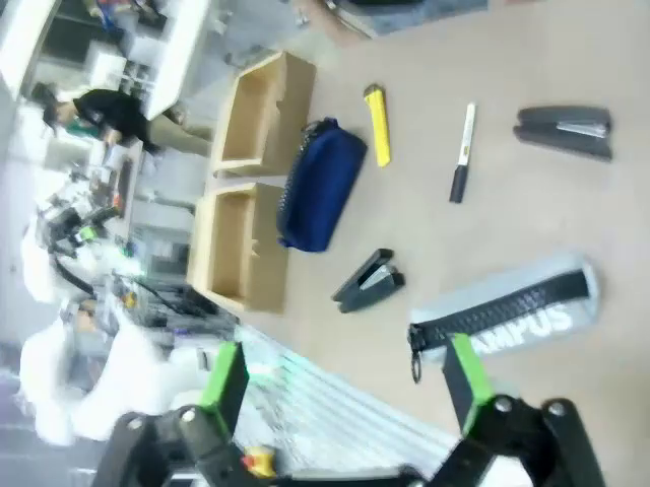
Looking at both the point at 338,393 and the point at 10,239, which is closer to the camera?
the point at 338,393

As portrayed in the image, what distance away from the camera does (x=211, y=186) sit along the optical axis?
1.022 metres

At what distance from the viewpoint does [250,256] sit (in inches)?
25.98

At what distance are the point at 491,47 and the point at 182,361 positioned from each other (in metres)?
0.918

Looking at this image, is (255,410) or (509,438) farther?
(255,410)

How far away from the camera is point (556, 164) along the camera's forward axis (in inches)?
13.81

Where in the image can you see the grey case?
[508, 309]

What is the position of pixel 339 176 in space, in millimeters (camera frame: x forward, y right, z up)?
(570, 24, 118)

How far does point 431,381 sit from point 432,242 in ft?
0.614

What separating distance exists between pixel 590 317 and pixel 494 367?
0.445ft

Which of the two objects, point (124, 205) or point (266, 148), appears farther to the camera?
point (124, 205)

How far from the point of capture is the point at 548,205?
356 mm

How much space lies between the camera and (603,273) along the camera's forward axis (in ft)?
0.994

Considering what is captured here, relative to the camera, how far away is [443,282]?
455mm

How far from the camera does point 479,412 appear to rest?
0.093 meters

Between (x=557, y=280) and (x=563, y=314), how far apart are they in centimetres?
5.7

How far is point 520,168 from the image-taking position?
38.4cm

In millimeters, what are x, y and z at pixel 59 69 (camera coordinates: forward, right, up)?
(3539, -3565, 2434)
